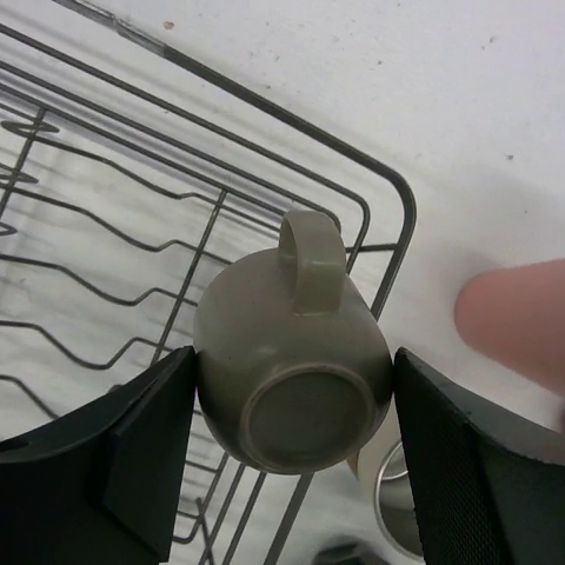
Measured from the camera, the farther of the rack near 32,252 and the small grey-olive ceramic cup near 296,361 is the rack.
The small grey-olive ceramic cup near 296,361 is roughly 5.4 centimeters across.
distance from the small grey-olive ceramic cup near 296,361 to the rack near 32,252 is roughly 21.9 centimeters
